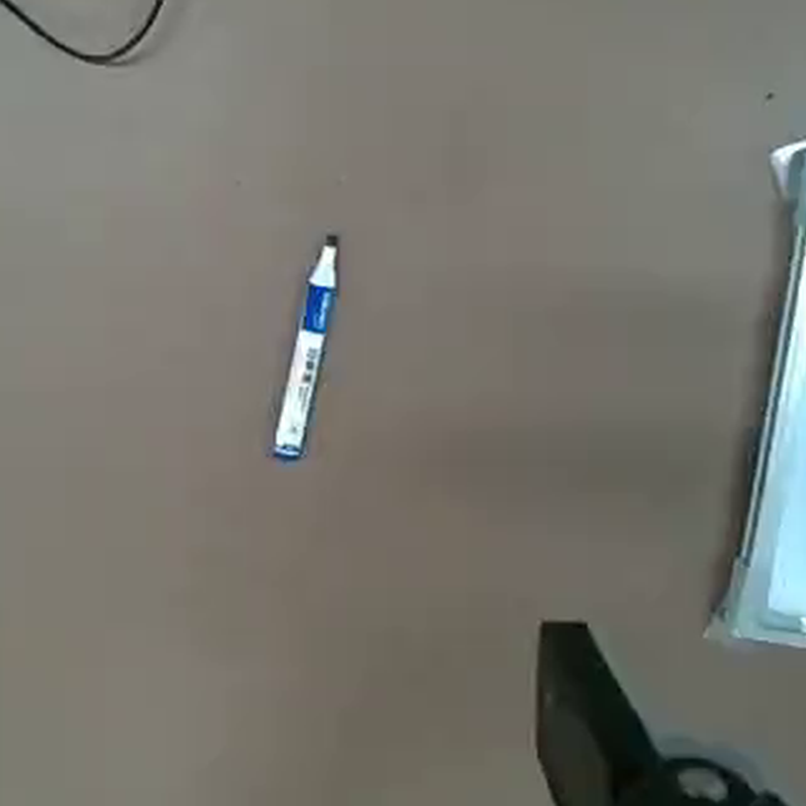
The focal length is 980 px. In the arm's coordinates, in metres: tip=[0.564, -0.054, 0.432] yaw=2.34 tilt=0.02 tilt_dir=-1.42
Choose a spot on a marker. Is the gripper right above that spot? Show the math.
Marker: pixel (320, 287)
Where the gripper would land: (320, 324)
Gap right in the image: about 0.000 m
Gap up in the image: about 0.021 m
Image right, in the arm's axes = (cos(yaw), sin(yaw)) = (cos(2.34), sin(2.34)) = (-0.696, 0.718)
Image up, in the arm's axes = (-sin(yaw), cos(yaw)) = (-0.718, -0.696)
Move = gap right * image right + gap up * image up = 0.000 * (-0.696, 0.718) + 0.021 * (-0.718, -0.696) = (-0.015, -0.015) m
Target = tip + move = (0.564, -0.054) + (-0.015, -0.015) = (0.549, -0.069) m
Length of the move = sqrt((-0.015)^2 + (-0.015)^2) = 0.021 m
Lined up (within 0.02 m)? 0.021 >= 0.02, so no
